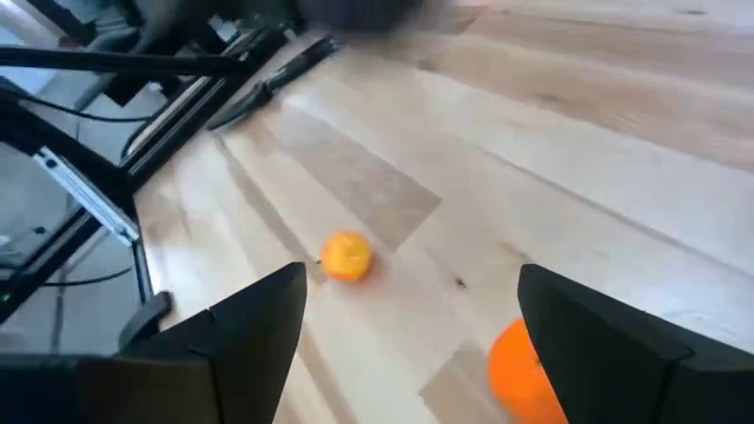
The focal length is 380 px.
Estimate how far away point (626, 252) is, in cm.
17.6
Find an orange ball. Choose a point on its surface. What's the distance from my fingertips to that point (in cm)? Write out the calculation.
Where the fingertips would meet: pixel (415, 280), depth ≈ 10.9 cm
Orange ball: pixel (346, 251), depth ≈ 23.3 cm
Ahead = object depth − fingertip depth = 23.3 − 10.9 = 12.4 cm
Right of the fingertips ≈ -3.0 cm
Down from the fingertips ≈ 0.3 cm
Distance = √(ahead² + right² + down²) = √(12.4² + (-3.0)² + 0.3²) = 12.8 cm
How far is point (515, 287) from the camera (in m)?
0.194
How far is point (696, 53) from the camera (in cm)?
21.2
